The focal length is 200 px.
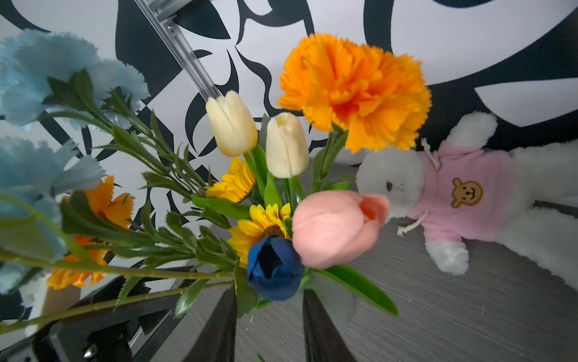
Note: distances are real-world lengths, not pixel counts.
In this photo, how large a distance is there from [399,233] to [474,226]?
0.330 feet

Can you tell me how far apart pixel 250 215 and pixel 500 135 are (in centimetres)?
37.9

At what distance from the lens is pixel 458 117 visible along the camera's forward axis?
0.33m

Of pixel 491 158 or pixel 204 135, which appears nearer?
pixel 491 158

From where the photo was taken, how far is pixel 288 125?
0.12 m

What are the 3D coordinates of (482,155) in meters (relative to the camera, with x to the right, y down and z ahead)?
(0.270, -0.033, 0.300)

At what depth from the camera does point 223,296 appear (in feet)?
0.27

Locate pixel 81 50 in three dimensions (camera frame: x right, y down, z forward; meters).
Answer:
(-0.132, -0.077, 0.122)

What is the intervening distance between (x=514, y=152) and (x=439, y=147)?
0.266ft

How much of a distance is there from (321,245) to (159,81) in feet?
1.77

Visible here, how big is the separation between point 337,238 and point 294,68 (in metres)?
0.08

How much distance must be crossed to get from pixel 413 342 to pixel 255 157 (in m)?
0.33

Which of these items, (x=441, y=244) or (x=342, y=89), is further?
(x=441, y=244)

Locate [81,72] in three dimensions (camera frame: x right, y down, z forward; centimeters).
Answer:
(-13.6, -6.6, 12.5)

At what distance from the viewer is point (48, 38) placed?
0.357 feet

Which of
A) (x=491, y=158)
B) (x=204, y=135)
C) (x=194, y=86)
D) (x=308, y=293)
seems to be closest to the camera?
(x=308, y=293)

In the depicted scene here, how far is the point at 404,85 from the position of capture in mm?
88

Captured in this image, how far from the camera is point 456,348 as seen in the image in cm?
27.1

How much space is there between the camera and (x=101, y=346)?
0.433ft

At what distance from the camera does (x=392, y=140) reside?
9.4cm

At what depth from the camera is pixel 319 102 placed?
98mm

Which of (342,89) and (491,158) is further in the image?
(491,158)

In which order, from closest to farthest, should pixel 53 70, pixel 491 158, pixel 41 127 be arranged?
1. pixel 53 70
2. pixel 491 158
3. pixel 41 127
